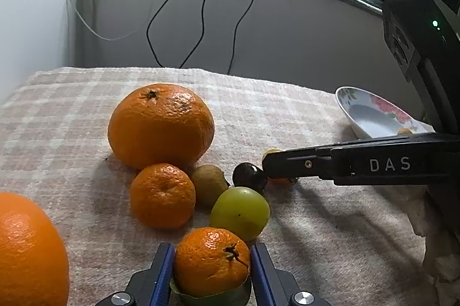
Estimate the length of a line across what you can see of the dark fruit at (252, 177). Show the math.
Real size ≈ 2.4 cm
Endpoints: (233, 171), (267, 182)
Size in the image = √((267 − 233)² + (182 − 171)²) = 36 px
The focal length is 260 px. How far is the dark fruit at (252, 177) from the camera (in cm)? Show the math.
Distance from the camera = focal length × real size ÷ size in the image = 260 × 2.4 ÷ 36 = 17.3 cm
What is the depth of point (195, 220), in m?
0.156
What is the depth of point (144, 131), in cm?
14.6
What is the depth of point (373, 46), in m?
0.545
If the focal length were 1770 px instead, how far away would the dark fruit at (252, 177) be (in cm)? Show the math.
Distance from the camera = focal length × real size ÷ size in the image = 1770 × 2.4 ÷ 36 = 118.0 cm
